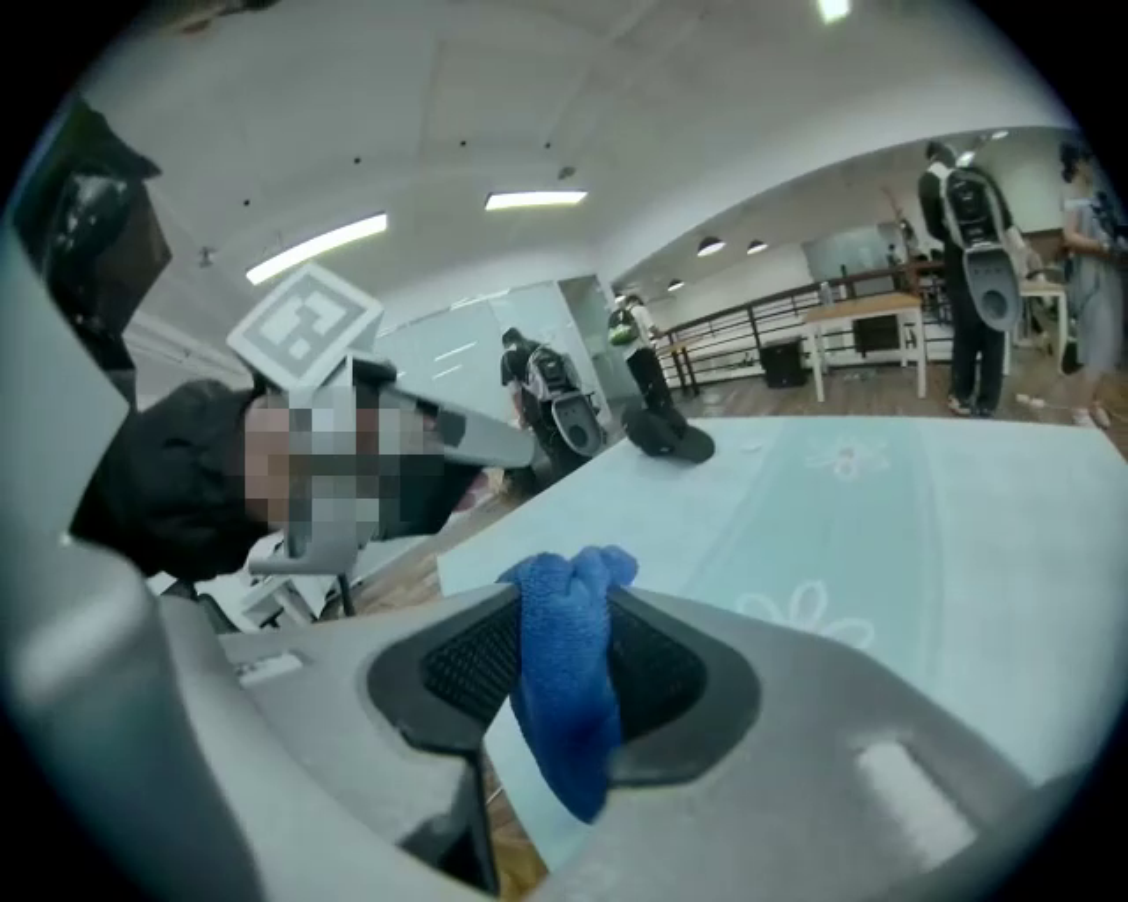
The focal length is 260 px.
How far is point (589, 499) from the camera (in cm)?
57.8
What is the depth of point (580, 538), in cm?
46.2
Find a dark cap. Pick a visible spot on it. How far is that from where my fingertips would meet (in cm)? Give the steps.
Where the fingertips would meet: at (553, 577), depth ≈ 10.7 cm
Dark cap: at (663, 434), depth ≈ 53.2 cm
Ahead = object depth - fingertip depth = 53.2 - 10.7 = 42.5 cm
Right of the fingertips ≈ 20.2 cm
Down from the fingertips ≈ -9.2 cm
Total distance = √(ahead² + right² + down²) = √(42.5² + 20.2² + (-9.2)²) = 47.9 cm
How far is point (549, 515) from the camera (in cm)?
58.3
